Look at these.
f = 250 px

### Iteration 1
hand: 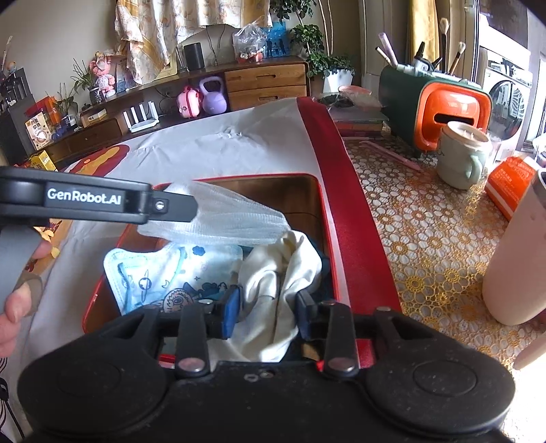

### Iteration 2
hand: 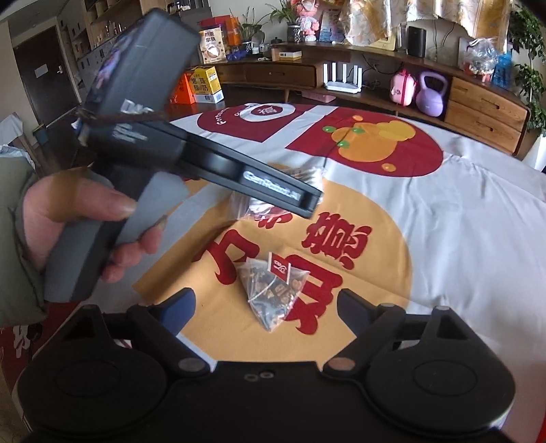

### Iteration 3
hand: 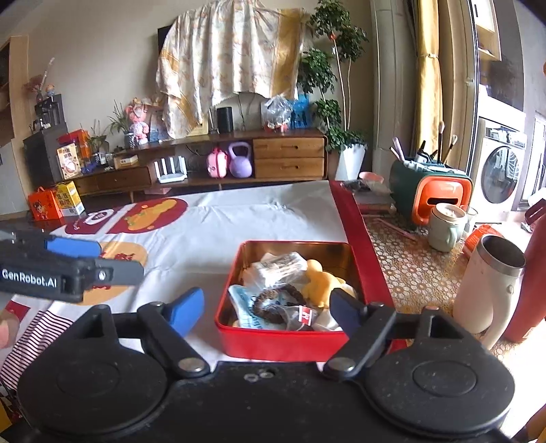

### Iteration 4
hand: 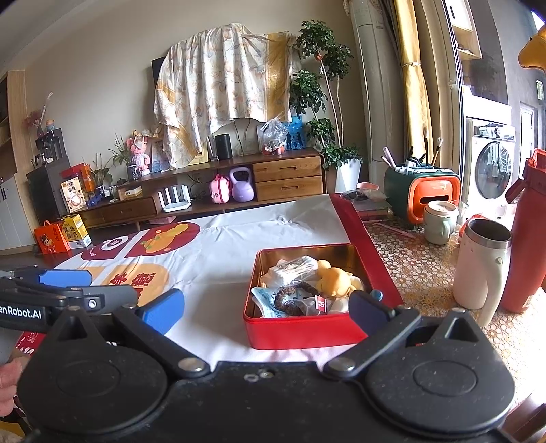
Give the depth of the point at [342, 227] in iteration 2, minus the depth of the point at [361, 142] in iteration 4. -1635 mm
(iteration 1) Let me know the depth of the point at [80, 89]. 1499 mm
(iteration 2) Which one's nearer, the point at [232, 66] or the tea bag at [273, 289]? the tea bag at [273, 289]
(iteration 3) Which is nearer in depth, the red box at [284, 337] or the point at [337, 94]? the red box at [284, 337]
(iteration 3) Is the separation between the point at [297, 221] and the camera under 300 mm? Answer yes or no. no
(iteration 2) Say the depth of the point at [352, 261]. 211 mm
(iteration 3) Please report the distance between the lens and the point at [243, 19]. 1421 mm
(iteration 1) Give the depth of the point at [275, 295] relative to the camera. 139 mm
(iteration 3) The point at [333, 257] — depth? 416 mm
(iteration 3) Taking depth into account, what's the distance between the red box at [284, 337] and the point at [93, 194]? 2404 mm
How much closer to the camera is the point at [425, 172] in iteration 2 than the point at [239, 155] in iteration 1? 132 mm
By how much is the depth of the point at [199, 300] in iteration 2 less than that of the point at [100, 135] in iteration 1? 1361 mm
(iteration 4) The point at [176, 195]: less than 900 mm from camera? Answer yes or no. no
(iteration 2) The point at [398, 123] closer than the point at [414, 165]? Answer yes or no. no
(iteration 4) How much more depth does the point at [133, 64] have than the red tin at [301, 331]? 1410 mm
